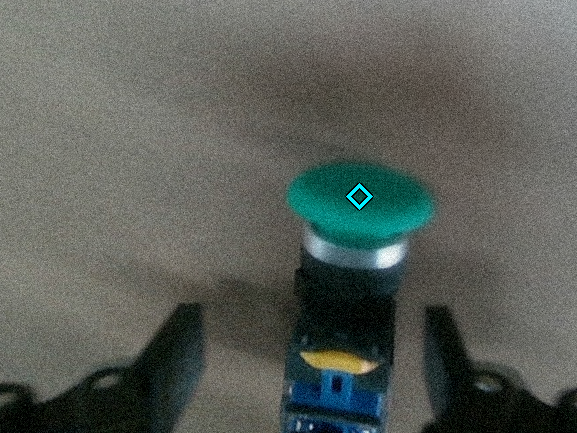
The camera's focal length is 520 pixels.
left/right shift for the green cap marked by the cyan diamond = 1.3 centimetres to the right.
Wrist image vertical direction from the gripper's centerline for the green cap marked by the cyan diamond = Up.
